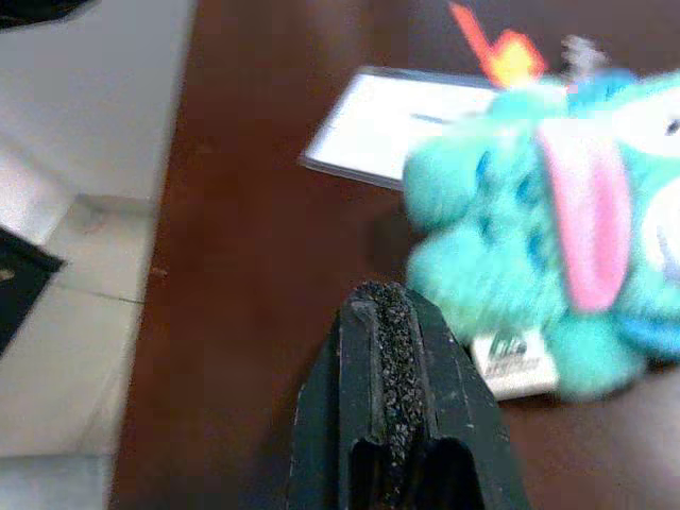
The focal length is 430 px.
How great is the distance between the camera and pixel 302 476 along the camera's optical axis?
0.060 meters

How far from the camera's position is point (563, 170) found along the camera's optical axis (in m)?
0.102

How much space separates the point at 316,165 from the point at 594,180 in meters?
0.095

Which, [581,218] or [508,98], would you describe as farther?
[508,98]

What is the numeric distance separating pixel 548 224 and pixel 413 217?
0.113ft

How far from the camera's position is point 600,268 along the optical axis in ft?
0.322

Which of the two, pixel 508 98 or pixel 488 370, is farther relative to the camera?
pixel 508 98

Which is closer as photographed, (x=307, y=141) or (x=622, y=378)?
(x=622, y=378)

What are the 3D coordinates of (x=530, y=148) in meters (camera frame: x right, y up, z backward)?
(0.048, 0.026, -0.107)

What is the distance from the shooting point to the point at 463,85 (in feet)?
0.529

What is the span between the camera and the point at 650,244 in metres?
0.097

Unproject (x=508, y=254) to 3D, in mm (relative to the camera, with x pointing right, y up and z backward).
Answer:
(40, -1, -102)

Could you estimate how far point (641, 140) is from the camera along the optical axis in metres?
0.103

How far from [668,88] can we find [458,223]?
0.063 meters

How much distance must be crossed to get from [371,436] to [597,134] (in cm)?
9.2

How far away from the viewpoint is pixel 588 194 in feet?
0.327

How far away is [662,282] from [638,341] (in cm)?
1.4

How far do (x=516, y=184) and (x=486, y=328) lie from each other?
0.036m

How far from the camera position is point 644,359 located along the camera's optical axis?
0.330 ft

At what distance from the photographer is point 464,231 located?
0.355 ft

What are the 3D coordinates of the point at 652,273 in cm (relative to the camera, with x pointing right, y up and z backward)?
(7.0, -0.5, -9.6)
